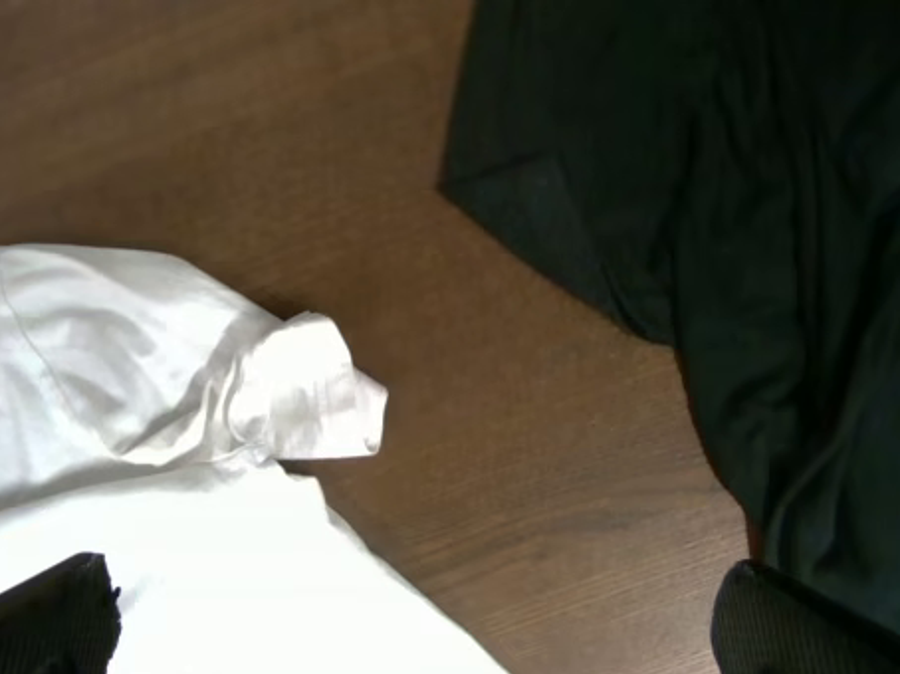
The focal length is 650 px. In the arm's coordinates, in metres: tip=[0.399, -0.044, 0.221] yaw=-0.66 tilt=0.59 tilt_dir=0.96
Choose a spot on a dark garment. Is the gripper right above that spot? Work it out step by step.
Dark garment: at (762, 165)
Where the gripper would land: (430, 497)
Offset right in the picture: about 0.169 m
Offset up in the picture: about 0.169 m
Picture right, in the arm's axes = (cos(yaw), sin(yaw)) = (cos(-0.66), sin(-0.66)) = (0.790, -0.613)
Picture up, in the arm's axes = (-sin(yaw), cos(yaw)) = (0.613, 0.790)
Move = offset right * picture right + offset up * picture up = 0.169 * (0.790, -0.613) + 0.169 * (0.613, 0.790) = (0.237, 0.030) m
Goal = tip + move = (0.399, -0.044) + (0.237, 0.030) = (0.636, -0.014) m
Length of the move = sqrt(0.237^2 + 0.030^2) = 0.239 m
Lined up (within 0.02 m)? 0.239 >= 0.02, so no
